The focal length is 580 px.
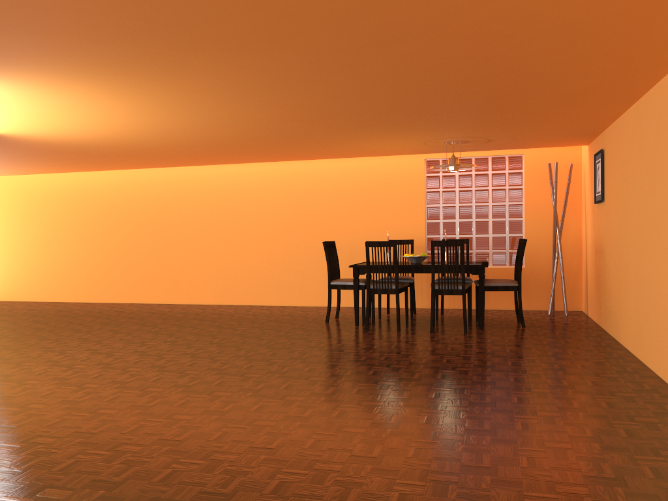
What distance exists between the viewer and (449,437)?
7.98 ft

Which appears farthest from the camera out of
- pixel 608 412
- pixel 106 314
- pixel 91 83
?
pixel 106 314

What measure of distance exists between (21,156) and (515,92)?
489cm

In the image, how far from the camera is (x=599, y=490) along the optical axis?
191 cm

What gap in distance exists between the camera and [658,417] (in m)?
2.65

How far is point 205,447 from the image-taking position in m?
2.36

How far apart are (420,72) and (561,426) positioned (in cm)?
187

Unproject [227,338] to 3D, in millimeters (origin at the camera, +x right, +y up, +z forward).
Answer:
(-904, -744, 4905)

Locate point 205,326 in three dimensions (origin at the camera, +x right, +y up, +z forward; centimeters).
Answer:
(-124, -73, 557)

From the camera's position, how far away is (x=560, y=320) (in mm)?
5586

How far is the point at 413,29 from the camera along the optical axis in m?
2.42

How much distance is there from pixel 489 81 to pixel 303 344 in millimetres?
2420

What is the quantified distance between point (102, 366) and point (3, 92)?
5.94 ft

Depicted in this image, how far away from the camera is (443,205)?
6601 mm

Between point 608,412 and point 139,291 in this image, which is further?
point 139,291

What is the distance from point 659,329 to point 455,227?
3.30m

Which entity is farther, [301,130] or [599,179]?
[599,179]

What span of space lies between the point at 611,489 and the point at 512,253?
184 inches

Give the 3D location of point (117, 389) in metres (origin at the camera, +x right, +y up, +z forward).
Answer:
(-1.23, -0.79, 3.29)

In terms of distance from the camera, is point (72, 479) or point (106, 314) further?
point (106, 314)

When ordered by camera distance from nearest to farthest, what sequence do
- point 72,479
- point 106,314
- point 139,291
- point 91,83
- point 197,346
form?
point 72,479
point 91,83
point 197,346
point 106,314
point 139,291

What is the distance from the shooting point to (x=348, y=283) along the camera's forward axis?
18.4 ft

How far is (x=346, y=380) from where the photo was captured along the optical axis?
341 cm
